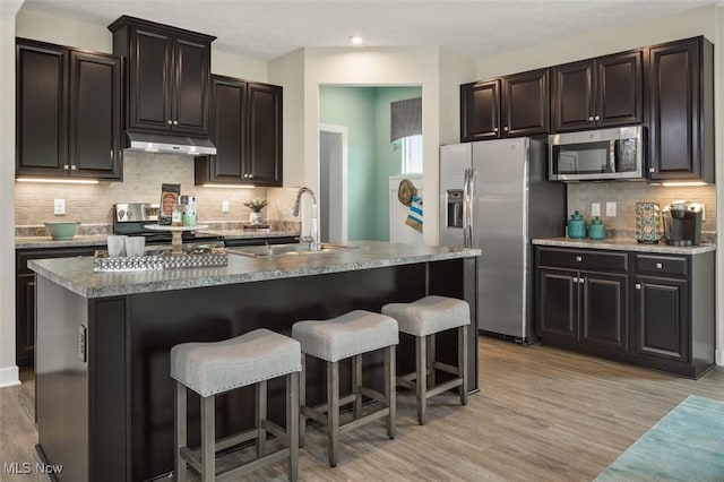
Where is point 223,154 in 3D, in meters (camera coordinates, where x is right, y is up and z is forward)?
(-1.35, 0.85, 5.35)

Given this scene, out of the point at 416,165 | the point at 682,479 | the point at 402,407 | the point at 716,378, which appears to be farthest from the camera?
the point at 416,165

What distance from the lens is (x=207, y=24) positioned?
4.68 m

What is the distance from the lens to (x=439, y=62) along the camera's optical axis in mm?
5277

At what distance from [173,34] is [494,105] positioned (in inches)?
119

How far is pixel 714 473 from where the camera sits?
243 cm

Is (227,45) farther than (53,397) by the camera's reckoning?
Yes

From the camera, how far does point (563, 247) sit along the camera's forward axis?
4.48 metres

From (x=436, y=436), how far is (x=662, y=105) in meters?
3.05

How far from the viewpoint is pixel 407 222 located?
690cm

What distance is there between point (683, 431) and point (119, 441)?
2.74 meters

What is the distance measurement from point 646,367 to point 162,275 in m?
3.50

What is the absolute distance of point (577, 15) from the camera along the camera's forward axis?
439 centimetres

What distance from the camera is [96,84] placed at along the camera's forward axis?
175 inches

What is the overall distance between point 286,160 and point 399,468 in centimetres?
387

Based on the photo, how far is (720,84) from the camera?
404 cm

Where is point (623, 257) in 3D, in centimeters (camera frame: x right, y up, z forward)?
(196, -12, 409)

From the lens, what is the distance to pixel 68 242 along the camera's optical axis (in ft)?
13.3

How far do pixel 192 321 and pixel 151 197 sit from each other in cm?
304

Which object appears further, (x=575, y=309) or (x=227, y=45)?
(x=227, y=45)

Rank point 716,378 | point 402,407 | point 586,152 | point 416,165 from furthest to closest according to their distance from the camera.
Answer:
point 416,165
point 586,152
point 716,378
point 402,407

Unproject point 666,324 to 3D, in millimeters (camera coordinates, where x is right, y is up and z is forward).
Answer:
(2155, -588, 3867)
